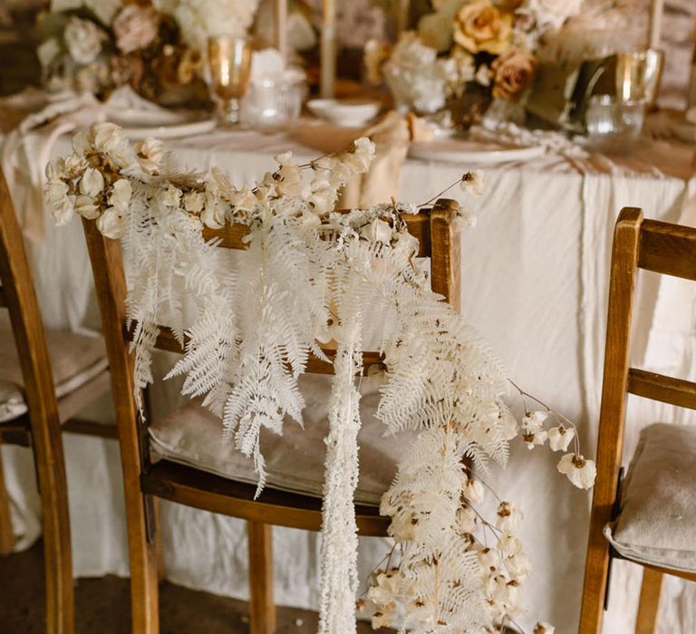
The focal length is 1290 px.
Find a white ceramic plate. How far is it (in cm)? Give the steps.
Pixel: (472, 151)
Edges: (409, 149), (543, 153)
Span in pixels = √((543 - 409)² + (153 - 149)²) = 134 px
True span ≈ 21.9 cm
Distance from the camera = focal length × true span / span in pixels = 1290 × 21.9 / 134 = 210.8 cm
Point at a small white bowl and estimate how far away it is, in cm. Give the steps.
Pixel: (344, 110)
Edges: (307, 107), (377, 112)
Span in pixels = √((377 - 307)² + (112 - 107)²) = 70 px
True span ≈ 13.2 cm
Distance from the camera = focal length × true span / span in pixels = 1290 × 13.2 / 70 = 243.3 cm
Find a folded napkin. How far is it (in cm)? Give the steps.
Pixel: (384, 160)
Edges: (357, 206), (411, 115)
Span in pixels = √((411 - 357)² + (206 - 115)²) = 106 px
True span ≈ 17.0 cm
Distance from the camera = focal length × true span / span in pixels = 1290 × 17.0 / 106 = 206.9 cm
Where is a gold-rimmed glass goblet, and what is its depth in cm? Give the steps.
Pixel: (229, 75)
Edges: (228, 37), (229, 126)
Span in pixels = √((229 - 228)² + (126 - 37)²) = 89 px
True span ≈ 16.8 cm
Distance from the camera = focal length × true span / span in pixels = 1290 × 16.8 / 89 = 243.5 cm
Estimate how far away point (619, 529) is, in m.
1.75
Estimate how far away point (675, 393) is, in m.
1.66
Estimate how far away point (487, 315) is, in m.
2.12
